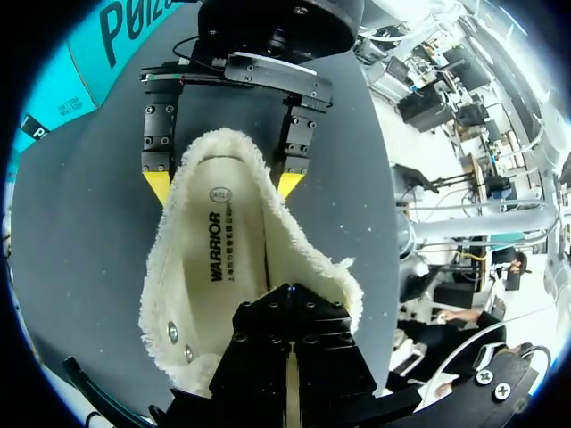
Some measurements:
- distance from the spot at (x=239, y=168) to the spot at (x=389, y=150), in m?
- Around 1.688 metres.
- the depth at the spot at (x=280, y=260), in m?
- Around 0.120 metres.
- Please compare the spot at (x=351, y=218) and the spot at (x=380, y=134) and say which is nearer to the camera.
- The spot at (x=351, y=218).
- Which sits further from the lens, the spot at (x=389, y=150) or the spot at (x=250, y=150)?
- The spot at (x=389, y=150).
- Now determine: the spot at (x=239, y=168) or the spot at (x=275, y=134), which is farther from the camera?
- The spot at (x=275, y=134).
